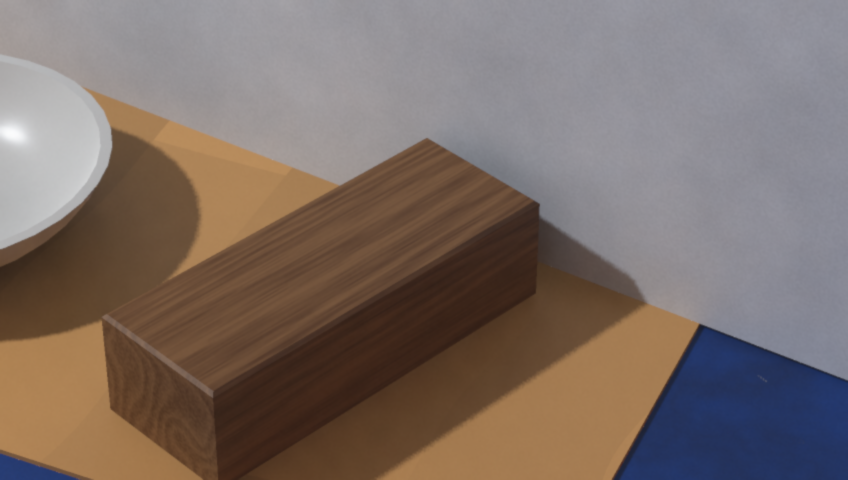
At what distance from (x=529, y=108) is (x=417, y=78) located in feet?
0.11

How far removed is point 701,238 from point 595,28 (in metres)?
0.06

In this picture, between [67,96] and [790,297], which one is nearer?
[790,297]

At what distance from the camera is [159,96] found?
0.66 m

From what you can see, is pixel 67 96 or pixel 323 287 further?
pixel 67 96

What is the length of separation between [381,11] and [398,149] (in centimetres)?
4.0

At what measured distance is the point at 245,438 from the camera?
0.54 meters

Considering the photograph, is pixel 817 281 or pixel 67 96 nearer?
pixel 817 281

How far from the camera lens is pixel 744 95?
0.55 meters

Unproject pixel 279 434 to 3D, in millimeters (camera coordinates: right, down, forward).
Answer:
(-33, 45, 548)

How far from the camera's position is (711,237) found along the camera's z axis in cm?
57.6

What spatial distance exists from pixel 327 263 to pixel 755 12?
0.12 meters

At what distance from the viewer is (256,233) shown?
57.1 centimetres

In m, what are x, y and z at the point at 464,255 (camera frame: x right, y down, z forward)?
(0.010, 0.004, 0.570)

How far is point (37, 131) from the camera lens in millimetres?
639

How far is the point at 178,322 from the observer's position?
1.786 feet

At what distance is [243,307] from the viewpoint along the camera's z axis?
1.800ft

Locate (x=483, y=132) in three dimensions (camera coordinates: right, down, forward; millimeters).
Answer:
(15, -27, 599)

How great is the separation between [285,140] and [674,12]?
0.447ft

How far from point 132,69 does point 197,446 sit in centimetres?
15.6

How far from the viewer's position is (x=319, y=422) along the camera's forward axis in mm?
558
